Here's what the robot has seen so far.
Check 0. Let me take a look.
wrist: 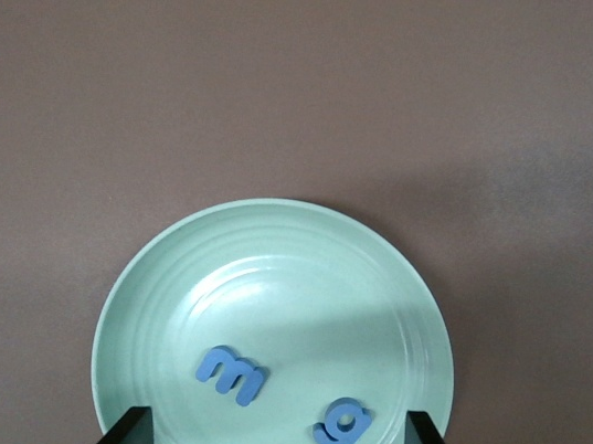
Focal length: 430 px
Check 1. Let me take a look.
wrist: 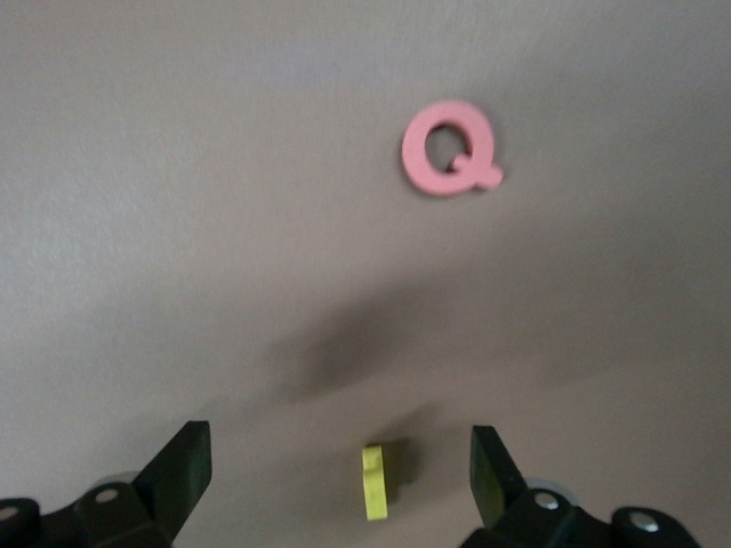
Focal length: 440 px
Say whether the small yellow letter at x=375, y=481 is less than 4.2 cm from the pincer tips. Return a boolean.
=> true
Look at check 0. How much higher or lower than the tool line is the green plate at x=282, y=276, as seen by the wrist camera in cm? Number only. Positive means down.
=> -5.0
